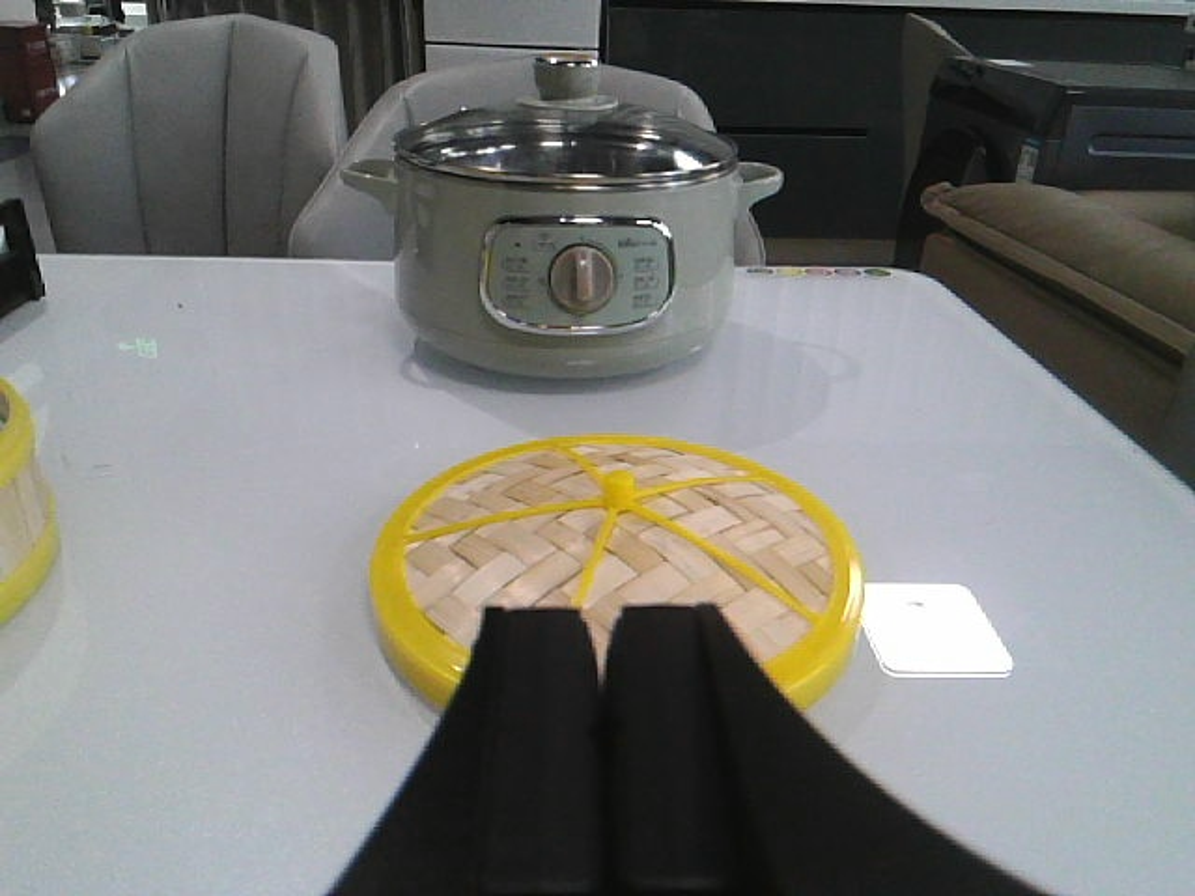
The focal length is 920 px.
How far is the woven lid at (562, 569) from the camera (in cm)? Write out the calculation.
Real size: about 21.5 cm
Opposite edges: (372, 568), (859, 571)
Apparent size = sqrt((859 - 372)^2 + (571 - 568)^2) = 487 px
Distance = focal length * real size / apparent size = 920 * 21.5 / 487 = 40.6 cm
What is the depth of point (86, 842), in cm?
29.8
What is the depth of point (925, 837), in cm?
7.4
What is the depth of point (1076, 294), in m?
1.27
